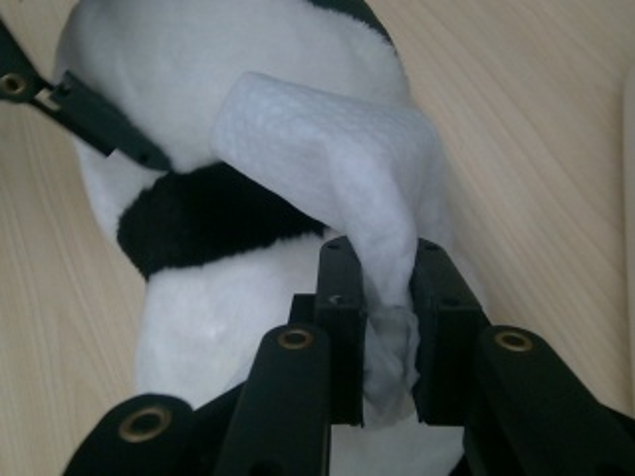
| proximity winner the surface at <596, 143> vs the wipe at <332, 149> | the wipe at <332, 149> |
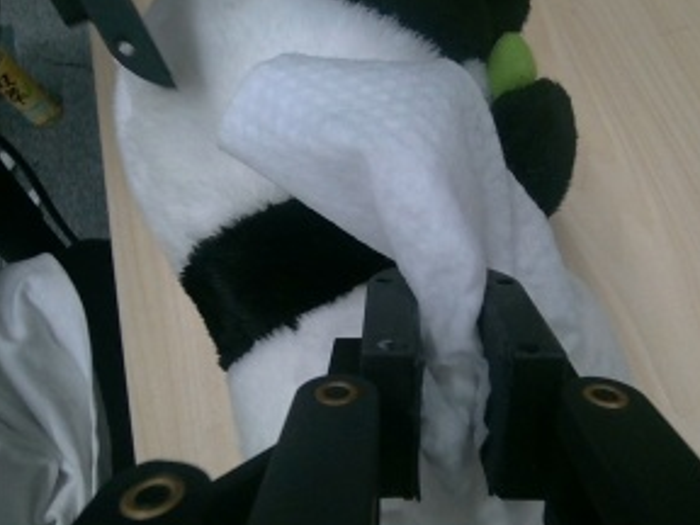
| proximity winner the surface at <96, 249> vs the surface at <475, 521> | the surface at <475, 521> |
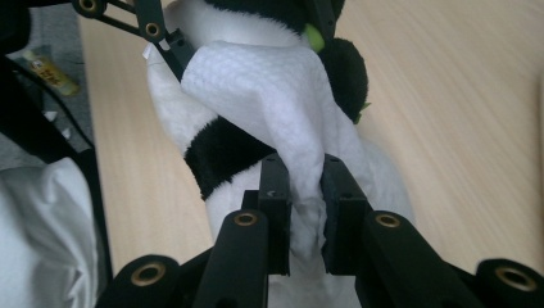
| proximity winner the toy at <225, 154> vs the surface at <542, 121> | the toy at <225, 154> |
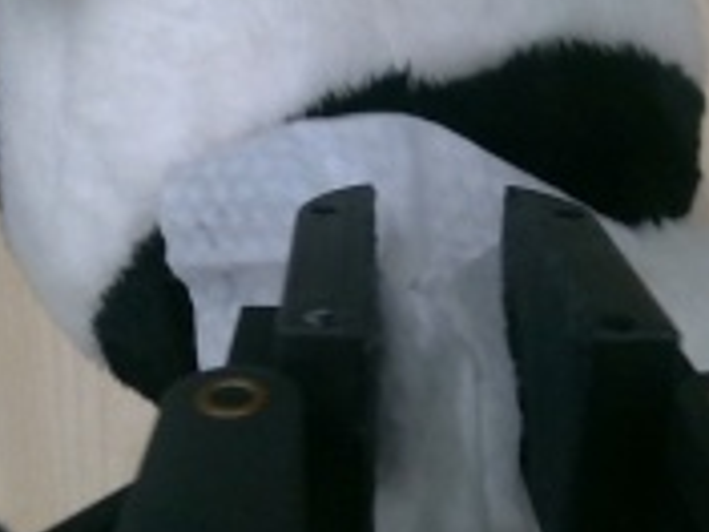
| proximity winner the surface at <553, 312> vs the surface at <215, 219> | the surface at <553, 312> |
